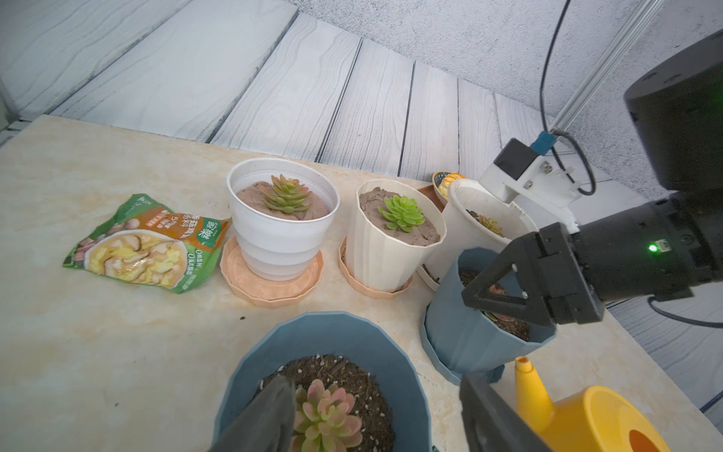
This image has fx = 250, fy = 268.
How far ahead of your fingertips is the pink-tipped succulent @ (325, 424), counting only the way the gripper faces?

About 0.046 meters.

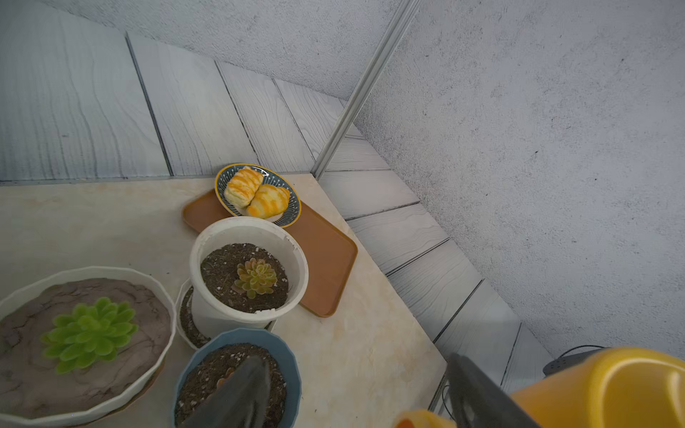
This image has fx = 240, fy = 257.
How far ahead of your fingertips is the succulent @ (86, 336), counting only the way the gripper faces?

About 0.095 meters.

